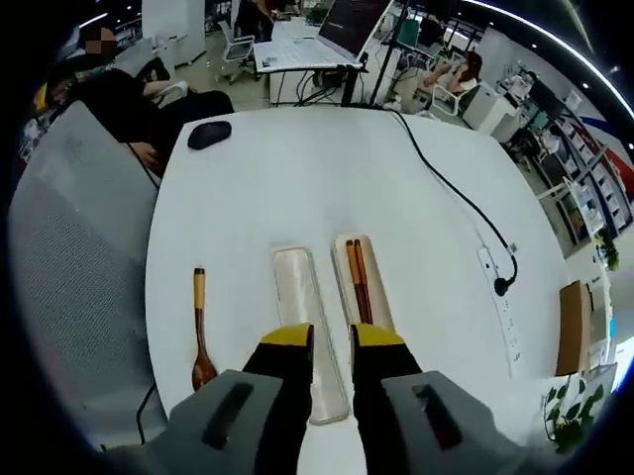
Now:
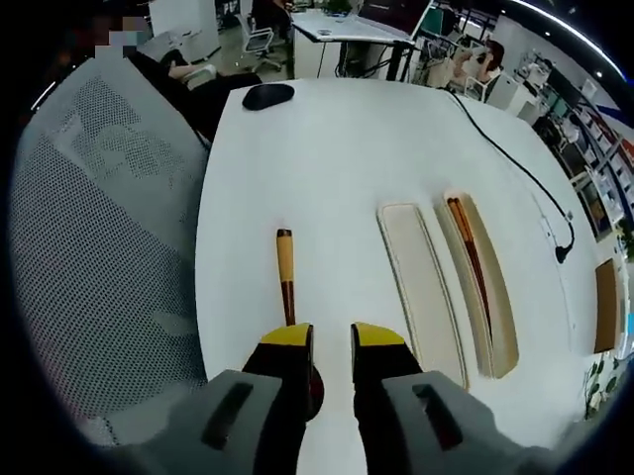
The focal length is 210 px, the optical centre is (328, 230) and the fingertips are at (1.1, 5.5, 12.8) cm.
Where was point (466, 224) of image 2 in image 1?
[361, 266]
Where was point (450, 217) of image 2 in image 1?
[344, 259]
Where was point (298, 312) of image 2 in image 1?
[206, 331]
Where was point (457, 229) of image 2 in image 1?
[349, 271]
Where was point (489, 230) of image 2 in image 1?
[396, 269]
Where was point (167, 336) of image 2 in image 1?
[123, 335]
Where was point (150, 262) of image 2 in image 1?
[114, 271]
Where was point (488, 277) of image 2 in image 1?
[380, 318]
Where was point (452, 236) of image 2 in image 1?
[344, 278]
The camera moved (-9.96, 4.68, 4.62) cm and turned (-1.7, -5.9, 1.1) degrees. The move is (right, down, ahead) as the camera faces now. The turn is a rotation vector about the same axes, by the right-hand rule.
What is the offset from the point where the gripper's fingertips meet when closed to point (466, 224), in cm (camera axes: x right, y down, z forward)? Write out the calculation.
In image 1: (361, 266)
Lens distortion: too large to triangulate
Depth by eye ~ 22.3 cm
Right of the camera ~ 17.3 cm
Down from the camera ~ -0.9 cm
Offset = (right, down, depth) - fingertips = (17.3, -0.9, 22.3) - (1.1, 5.5, 12.8) = (16.2, -6.4, 9.5) cm
If I closed now, would that point be between the fingertips? no
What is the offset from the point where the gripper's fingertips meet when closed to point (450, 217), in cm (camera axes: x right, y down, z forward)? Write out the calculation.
In image 1: (344, 259)
Lens distortion: too large to triangulate
Depth by eye ~ 22.0 cm
Right of the camera ~ 14.6 cm
Down from the camera ~ -1.6 cm
Offset = (right, down, depth) - fingertips = (14.6, -1.6, 22.0) - (1.1, 5.5, 12.8) = (13.5, -7.1, 9.2) cm
If I closed now, would that point be between the fingertips? no
